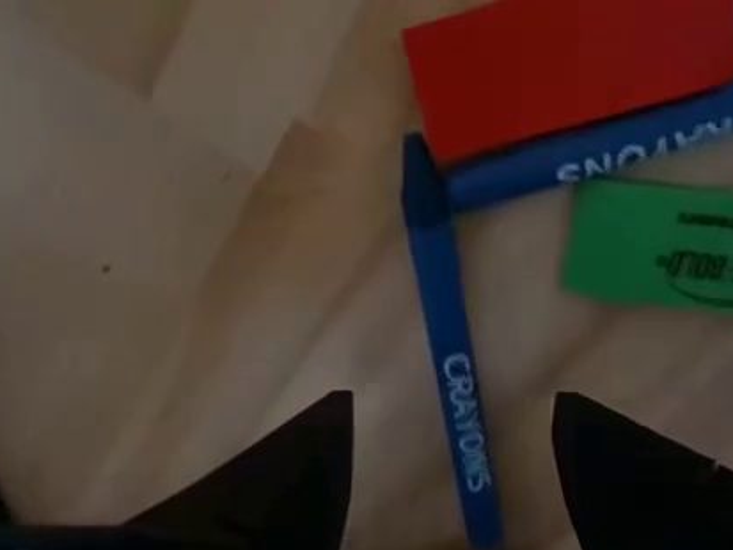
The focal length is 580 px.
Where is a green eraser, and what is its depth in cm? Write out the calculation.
Pixel: (723, 254)
Opposite edges: (719, 311), (730, 191)
Span in pixels = sqrt((730 - 719)^2 + (311 - 191)^2) = 121 px
True span: about 2.1 cm
Distance = focal length * true span / span in pixels = 580 * 2.1 / 121 = 10.1 cm
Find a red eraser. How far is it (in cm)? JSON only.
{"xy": [572, 66], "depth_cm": 8.4}
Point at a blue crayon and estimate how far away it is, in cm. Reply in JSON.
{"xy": [446, 355], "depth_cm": 10.7}
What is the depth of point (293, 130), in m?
0.095
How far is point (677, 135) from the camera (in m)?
0.087
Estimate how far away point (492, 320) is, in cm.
10.7
